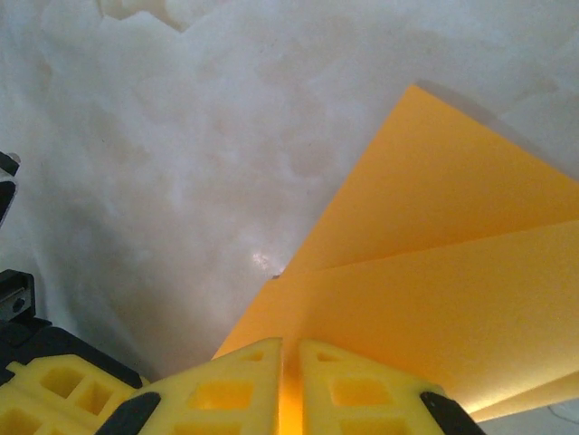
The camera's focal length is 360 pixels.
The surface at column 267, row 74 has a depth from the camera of 9.4 cm.
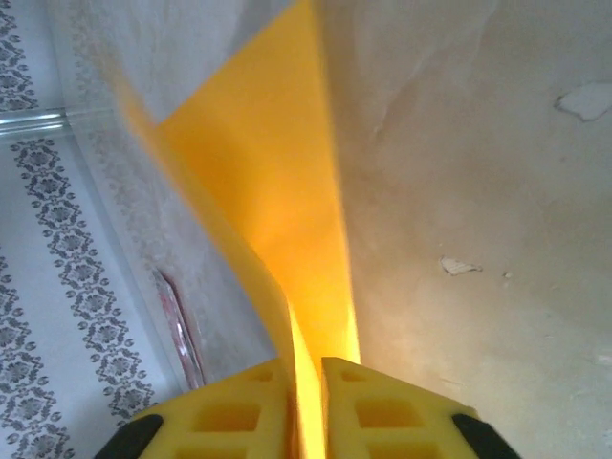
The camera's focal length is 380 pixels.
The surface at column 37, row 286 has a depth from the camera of 63.0 cm.
